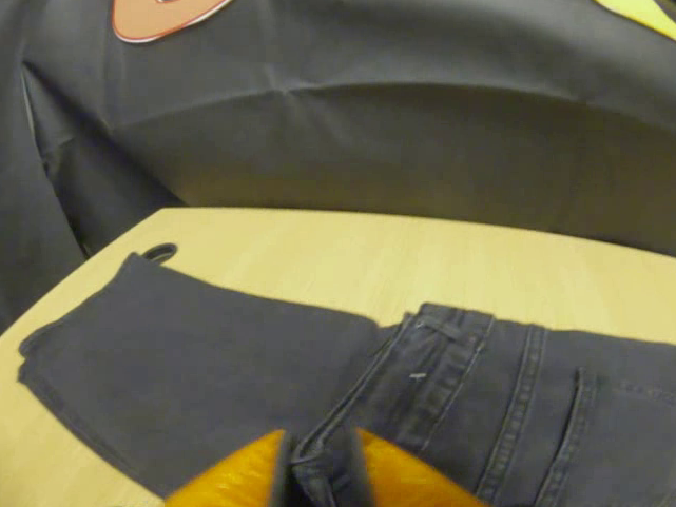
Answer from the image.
In the real scene, the point at 269,371 and the point at 581,245 are separated by 35.6 centimetres, point to point.
The jeans at 485,395 and the point at 325,463 are 8.4 centimetres apart.
The jeans at 485,395 is at a depth of 13.9 centimetres.
Looking through the camera, the point at 198,75 is about 37.9 centimetres away.
